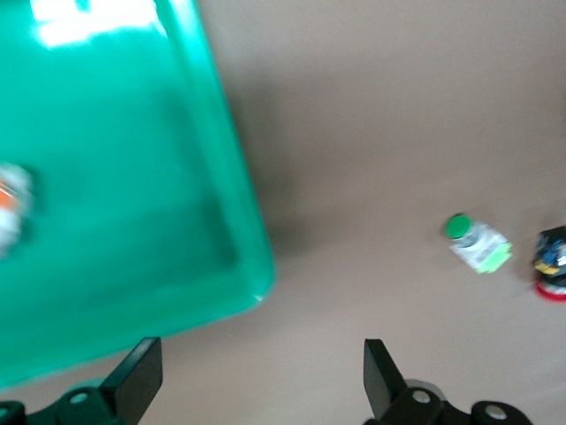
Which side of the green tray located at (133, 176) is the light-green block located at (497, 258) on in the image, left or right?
Right
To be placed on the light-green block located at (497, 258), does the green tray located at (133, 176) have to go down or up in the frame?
Down
